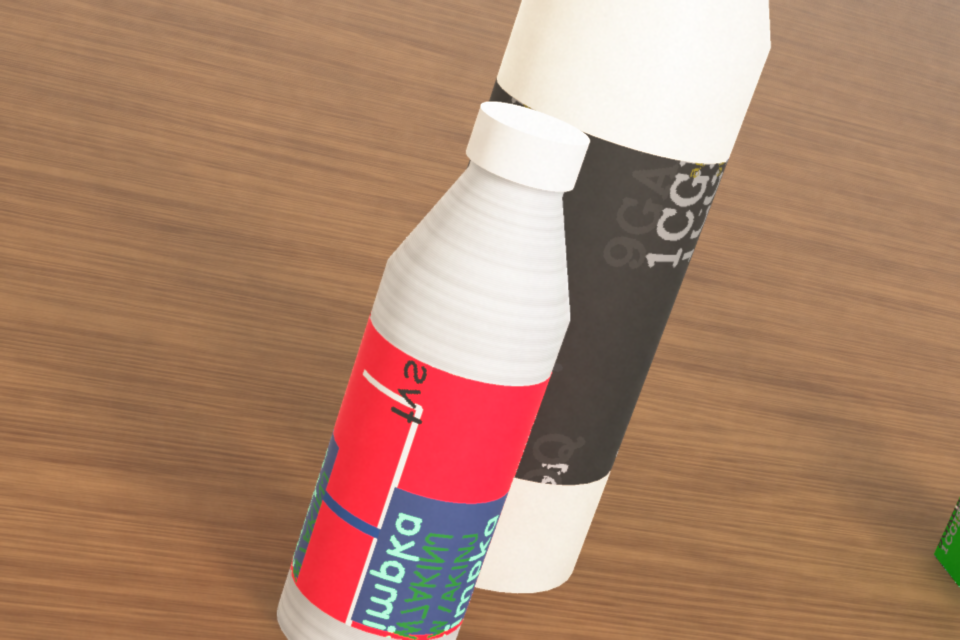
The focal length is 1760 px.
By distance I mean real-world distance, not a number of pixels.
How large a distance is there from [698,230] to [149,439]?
0.19m

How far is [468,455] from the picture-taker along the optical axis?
46.5cm

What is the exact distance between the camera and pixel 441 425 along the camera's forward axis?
1.510 feet

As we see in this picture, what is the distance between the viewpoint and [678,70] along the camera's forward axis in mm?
503

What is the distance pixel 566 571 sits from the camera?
22.73 inches

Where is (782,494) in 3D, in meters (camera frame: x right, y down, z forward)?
(0.123, 0.071, 0.716)

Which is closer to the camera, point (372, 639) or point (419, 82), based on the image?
point (372, 639)

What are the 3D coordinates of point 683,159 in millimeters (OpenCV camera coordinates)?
(60, -47, 516)

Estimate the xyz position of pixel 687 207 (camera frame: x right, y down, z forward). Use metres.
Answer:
(0.062, -0.034, 0.527)

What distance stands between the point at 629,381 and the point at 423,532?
4.19 inches

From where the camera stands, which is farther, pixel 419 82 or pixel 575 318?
pixel 419 82

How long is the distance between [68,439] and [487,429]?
168mm

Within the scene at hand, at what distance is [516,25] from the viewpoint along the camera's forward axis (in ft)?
1.74

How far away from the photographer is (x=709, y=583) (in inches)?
24.22

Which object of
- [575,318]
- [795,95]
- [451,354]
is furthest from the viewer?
[795,95]

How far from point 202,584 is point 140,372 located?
0.14m

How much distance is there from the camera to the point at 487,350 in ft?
1.49

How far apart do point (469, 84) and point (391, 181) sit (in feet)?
1.05

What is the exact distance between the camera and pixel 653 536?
637mm

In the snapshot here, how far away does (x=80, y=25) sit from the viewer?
1070mm

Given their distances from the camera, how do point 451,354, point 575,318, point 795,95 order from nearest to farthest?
point 451,354 → point 575,318 → point 795,95

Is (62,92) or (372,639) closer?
(372,639)
